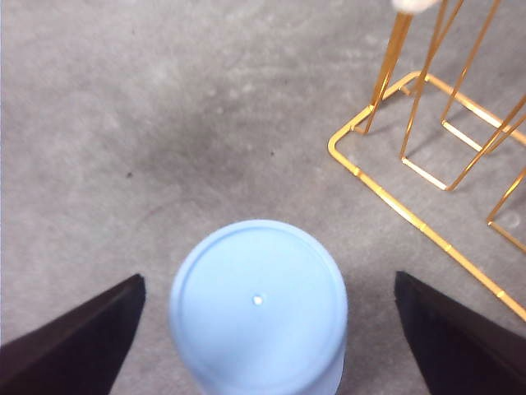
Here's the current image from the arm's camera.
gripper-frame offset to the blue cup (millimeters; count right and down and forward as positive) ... (-4, 3, -9)
